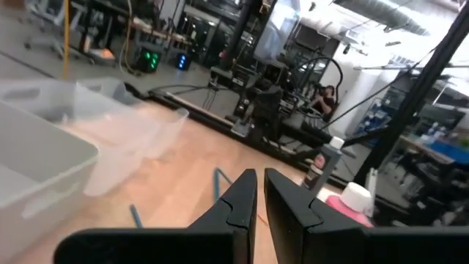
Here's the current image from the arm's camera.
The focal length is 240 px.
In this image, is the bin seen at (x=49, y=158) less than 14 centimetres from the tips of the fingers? no
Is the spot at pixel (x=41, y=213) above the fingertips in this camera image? no
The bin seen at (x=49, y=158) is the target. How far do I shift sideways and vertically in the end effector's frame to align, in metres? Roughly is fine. left by 0.24 metres, then down by 0.07 metres
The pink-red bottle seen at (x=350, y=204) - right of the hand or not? yes
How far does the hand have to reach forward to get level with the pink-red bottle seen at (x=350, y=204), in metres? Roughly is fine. 0.13 metres
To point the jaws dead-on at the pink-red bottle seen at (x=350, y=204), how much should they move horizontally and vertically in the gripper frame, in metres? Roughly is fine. right by 0.12 metres, then down by 0.11 metres
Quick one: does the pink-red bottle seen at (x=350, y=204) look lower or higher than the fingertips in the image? lower
